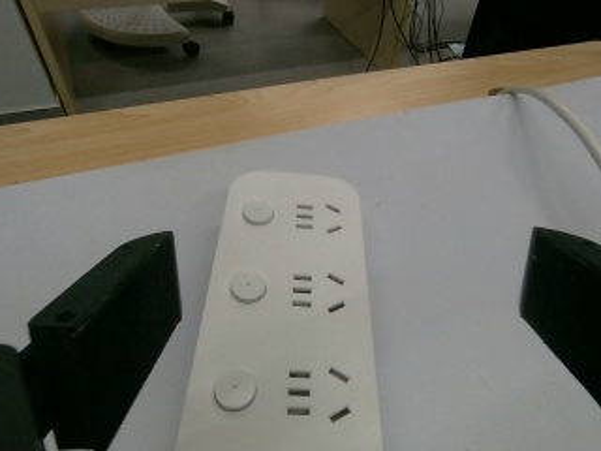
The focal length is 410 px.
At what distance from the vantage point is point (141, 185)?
248mm

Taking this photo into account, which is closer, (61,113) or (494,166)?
(494,166)

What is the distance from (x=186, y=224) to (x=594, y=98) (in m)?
0.38

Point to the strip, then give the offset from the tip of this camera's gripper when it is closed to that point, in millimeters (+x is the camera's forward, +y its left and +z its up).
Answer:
(286, 311), offset (51, 17, -27)

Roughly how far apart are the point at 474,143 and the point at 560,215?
8.0 centimetres

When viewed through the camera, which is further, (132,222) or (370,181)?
(370,181)

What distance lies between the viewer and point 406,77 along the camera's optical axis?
0.41 meters

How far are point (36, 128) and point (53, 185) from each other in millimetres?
98

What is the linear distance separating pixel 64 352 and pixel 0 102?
1454mm

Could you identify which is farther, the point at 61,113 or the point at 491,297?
the point at 61,113

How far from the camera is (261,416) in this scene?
0.14m

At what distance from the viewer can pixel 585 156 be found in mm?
306

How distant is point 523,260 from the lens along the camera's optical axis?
9.15 inches

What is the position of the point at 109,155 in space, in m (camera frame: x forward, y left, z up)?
(0.295, 0.137, 0.051)

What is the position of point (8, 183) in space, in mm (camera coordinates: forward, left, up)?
(270, 192, 28)

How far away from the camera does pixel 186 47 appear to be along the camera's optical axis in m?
1.61

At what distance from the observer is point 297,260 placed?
0.18 metres

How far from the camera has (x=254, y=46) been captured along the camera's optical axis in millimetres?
1736
